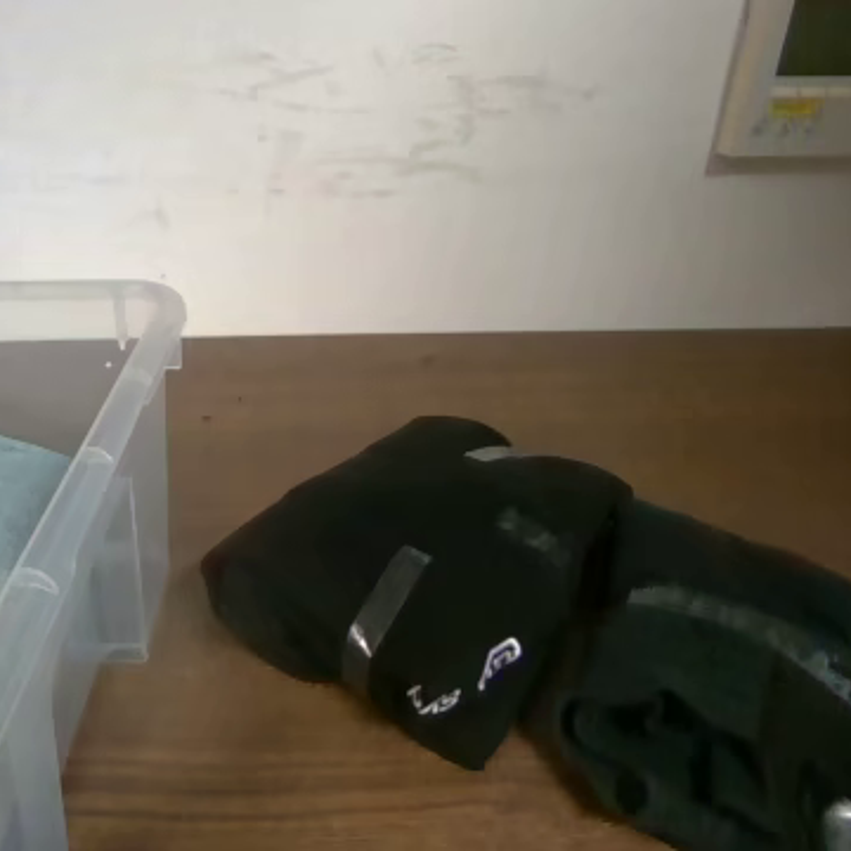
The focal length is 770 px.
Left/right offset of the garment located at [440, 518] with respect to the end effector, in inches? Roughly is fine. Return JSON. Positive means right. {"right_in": 2}
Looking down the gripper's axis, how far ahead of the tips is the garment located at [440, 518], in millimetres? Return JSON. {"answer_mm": 210}
